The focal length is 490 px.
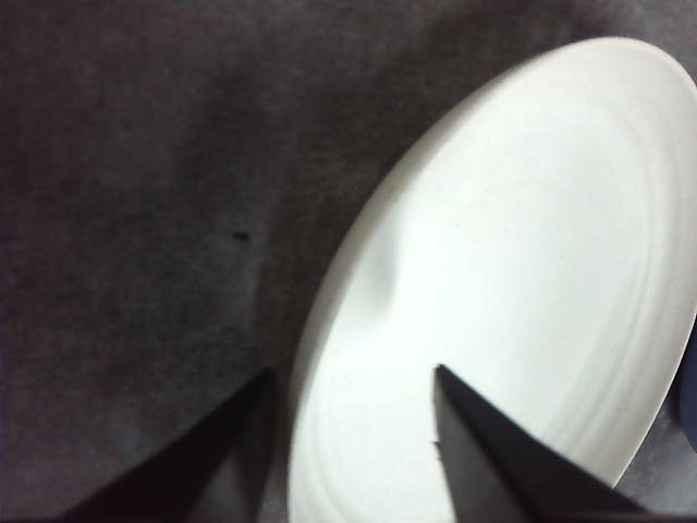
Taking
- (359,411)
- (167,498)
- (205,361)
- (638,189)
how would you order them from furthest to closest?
(638,189)
(359,411)
(205,361)
(167,498)

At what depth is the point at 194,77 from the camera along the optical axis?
9.9cm

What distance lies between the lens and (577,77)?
0.483 feet

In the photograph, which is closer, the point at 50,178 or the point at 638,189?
the point at 50,178

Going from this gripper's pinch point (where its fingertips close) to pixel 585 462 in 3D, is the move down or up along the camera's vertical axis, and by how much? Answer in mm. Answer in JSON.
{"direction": "down", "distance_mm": 64}

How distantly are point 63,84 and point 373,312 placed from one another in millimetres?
89

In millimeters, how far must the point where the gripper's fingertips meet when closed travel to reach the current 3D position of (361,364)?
19

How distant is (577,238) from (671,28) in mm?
90

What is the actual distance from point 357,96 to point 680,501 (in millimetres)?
435

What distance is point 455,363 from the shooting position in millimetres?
172

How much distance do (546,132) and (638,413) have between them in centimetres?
15.6

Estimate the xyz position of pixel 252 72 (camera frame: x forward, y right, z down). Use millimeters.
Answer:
(105, -22, -40)

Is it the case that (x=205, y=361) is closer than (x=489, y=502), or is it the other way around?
(x=489, y=502)

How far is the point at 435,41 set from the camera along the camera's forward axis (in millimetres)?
129

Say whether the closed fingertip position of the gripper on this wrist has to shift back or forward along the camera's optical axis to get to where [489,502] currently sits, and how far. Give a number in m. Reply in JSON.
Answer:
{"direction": "back", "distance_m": 0.039}

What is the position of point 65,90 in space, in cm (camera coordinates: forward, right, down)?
(8.8, -5.1, -3.0)

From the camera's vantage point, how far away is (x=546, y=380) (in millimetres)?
213

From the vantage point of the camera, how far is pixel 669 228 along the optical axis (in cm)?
21.7

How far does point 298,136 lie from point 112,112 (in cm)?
3.9

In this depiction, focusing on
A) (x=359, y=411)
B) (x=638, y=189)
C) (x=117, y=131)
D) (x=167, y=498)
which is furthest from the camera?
(x=638, y=189)

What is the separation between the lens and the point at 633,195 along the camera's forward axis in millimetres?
202

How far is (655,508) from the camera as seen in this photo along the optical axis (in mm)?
357

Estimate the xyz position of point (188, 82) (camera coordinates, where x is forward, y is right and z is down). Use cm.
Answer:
(9.9, -3.3, -3.6)

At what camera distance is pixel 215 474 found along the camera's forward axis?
81 millimetres

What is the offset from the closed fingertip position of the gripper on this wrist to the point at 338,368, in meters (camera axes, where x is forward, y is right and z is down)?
(0.013, -0.006, 0.000)

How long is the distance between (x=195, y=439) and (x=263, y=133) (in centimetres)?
6.5
